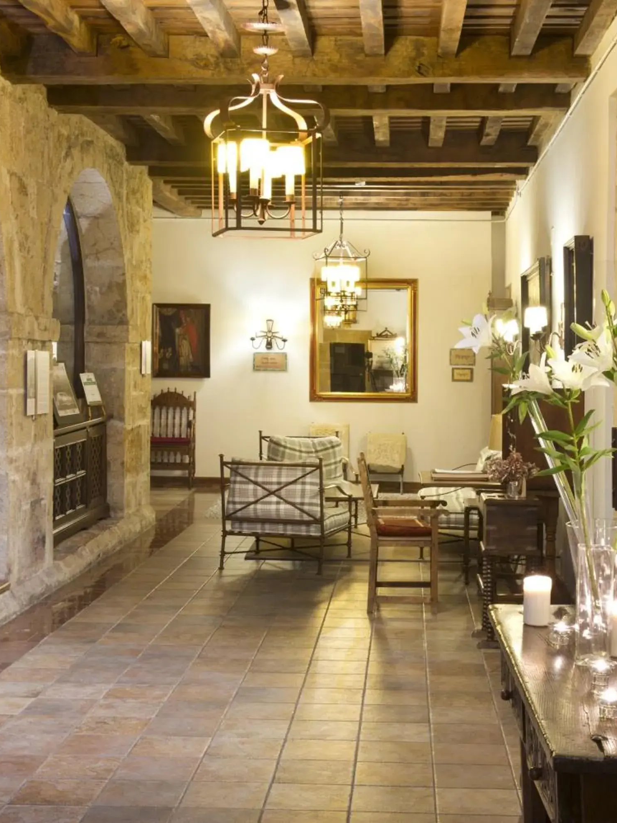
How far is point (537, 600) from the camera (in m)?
3.105
